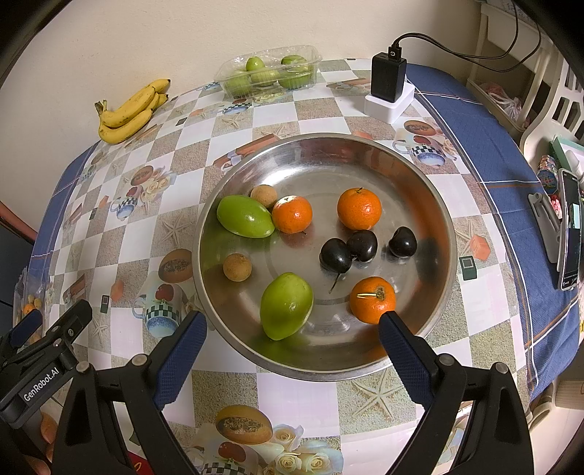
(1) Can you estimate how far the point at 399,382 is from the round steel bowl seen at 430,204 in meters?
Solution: Straight line: 0.16m.
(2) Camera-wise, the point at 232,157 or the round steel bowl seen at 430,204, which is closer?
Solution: I'd say the round steel bowl seen at 430,204.
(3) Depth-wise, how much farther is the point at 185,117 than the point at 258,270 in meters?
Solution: Roughly 0.14m.
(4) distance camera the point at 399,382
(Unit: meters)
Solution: The depth is 0.15m.
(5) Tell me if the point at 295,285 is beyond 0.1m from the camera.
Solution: Yes.
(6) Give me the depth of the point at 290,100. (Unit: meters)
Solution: It's roughly 0.31m from the lens.
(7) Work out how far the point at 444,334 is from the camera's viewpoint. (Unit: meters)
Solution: Roughly 0.16m.
